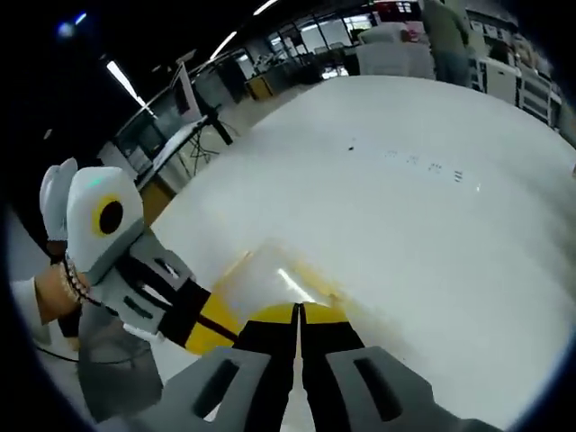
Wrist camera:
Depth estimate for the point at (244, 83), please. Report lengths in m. approx. 4.213m
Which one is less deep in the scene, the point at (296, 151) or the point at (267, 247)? the point at (267, 247)
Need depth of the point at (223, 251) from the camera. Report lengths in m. approx. 0.314m
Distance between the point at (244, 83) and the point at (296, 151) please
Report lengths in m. approx. 5.460m
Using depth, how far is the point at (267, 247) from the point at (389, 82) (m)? approx. 0.765m
